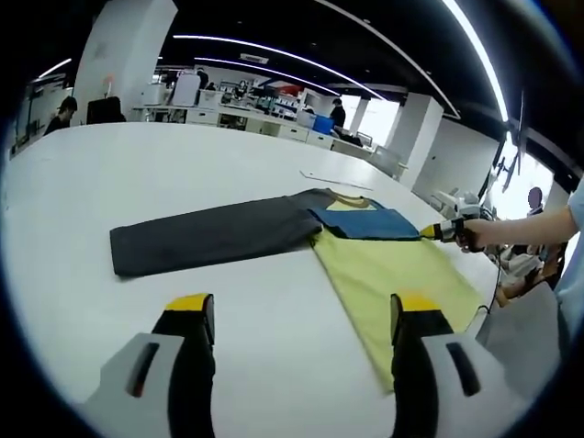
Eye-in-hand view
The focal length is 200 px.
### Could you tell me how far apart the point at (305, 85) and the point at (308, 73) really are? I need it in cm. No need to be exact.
52 cm.

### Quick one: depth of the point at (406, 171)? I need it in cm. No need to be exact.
376 cm.

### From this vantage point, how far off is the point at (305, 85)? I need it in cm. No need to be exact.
559 cm.

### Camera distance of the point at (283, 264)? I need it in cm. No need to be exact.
24 cm.

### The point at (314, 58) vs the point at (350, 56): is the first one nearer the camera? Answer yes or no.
No.

